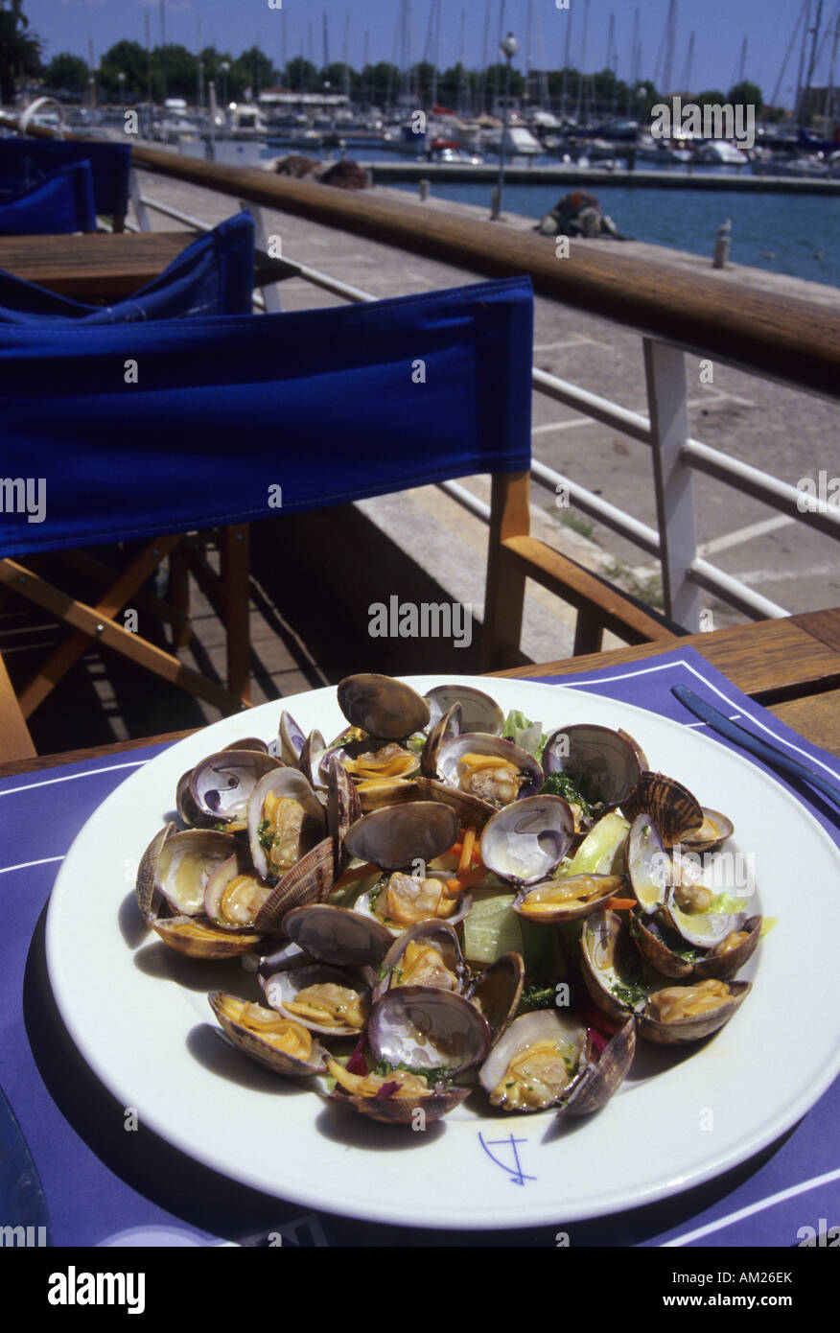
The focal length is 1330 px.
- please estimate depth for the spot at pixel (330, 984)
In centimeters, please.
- The camera is 47.4 centimeters from the spot at pixel (330, 984).
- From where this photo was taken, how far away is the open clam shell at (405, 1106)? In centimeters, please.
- Close to 42.5 centimeters.
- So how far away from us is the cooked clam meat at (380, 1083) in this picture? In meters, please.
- About 0.437 meters from the camera.
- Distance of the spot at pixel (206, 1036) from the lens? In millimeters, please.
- Estimated at 456 millimeters.
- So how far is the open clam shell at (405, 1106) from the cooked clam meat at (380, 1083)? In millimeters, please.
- The distance is about 15 millimeters.
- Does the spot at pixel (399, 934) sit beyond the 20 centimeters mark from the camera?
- yes
